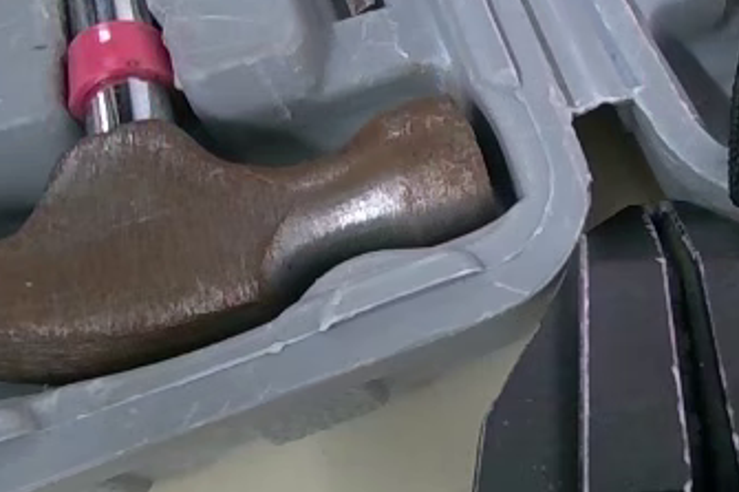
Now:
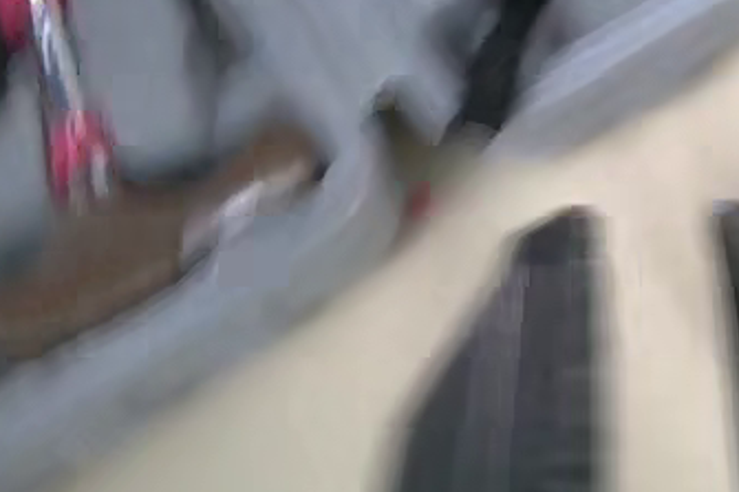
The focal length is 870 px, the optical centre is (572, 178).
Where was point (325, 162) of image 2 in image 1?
[499, 186]
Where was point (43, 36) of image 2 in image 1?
out of view
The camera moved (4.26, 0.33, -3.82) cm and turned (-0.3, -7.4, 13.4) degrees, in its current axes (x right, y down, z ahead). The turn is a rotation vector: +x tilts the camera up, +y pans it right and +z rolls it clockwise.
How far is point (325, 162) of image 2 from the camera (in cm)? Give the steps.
Match in image 1: (499, 186)
Lens distortion: small
Corrected for the turn = (499, 186) rotated by (0.3, 7.4, -13.4) degrees = (614, 185)
Shift in x = 614 - 325 = 289 px
Pixels from centre = 614 - 572 = 42 px
Depth = (focal length · move right - pixels from centre · move ahead) / shift = (870 · 4.26 - 42 · (-3.82)) / 289 = (3706.2 - (-160.44)) / 289 = 3866.64 / 289 = 13.4 cm
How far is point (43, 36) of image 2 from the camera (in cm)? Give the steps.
Match in image 1: out of view, so can't triangulate
Depth ≈ 16.3 cm
